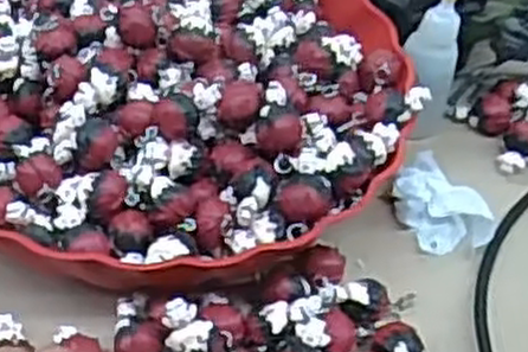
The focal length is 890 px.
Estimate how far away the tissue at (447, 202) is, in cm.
41.1
